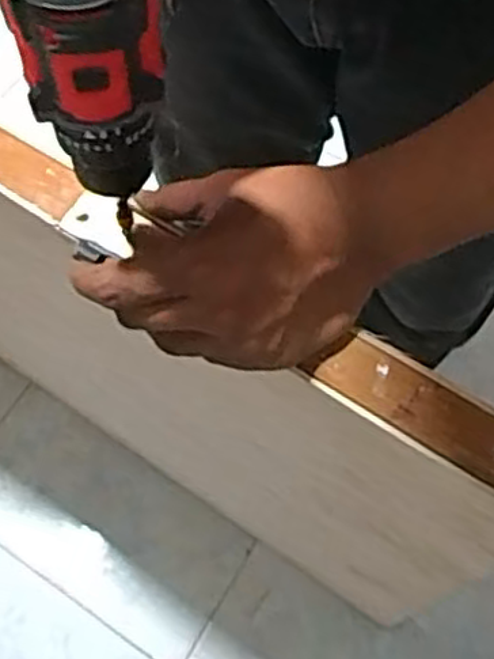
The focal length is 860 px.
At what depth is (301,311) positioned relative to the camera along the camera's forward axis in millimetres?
419

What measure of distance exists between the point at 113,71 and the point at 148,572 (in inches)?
37.80

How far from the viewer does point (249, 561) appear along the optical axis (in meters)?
1.214

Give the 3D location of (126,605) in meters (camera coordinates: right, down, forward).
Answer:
(-0.160, 0.354, 1.211)

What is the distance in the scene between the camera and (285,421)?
1.823 ft

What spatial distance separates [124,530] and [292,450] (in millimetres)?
632

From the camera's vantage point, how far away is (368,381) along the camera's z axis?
1.435 feet

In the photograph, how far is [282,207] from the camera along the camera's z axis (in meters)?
0.406

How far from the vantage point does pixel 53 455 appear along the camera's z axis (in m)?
1.247

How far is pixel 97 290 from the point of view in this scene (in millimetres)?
414

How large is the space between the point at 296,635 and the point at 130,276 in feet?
2.898

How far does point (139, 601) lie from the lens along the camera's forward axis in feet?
3.918

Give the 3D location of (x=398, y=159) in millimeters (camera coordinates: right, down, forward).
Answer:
(71, -81, 397)

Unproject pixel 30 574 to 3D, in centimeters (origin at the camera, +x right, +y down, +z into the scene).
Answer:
(-28.9, 31.5, 120.8)

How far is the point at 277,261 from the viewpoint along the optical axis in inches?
15.79

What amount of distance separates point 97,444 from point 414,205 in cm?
90.6
